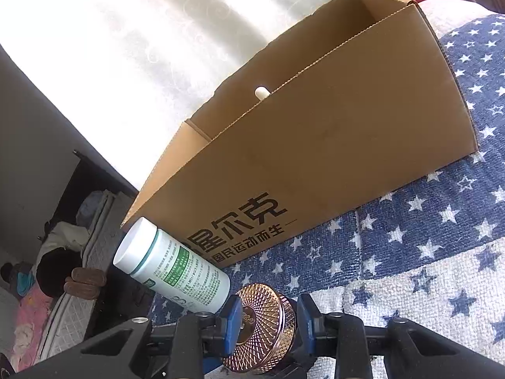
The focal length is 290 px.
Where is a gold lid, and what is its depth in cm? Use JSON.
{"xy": [261, 329], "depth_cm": 13.4}
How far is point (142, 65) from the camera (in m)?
0.543
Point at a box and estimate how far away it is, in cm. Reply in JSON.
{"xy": [329, 121], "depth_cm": 16.5}
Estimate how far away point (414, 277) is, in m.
0.149
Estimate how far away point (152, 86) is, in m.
0.571
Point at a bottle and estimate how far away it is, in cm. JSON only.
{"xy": [171, 264], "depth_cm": 24.1}
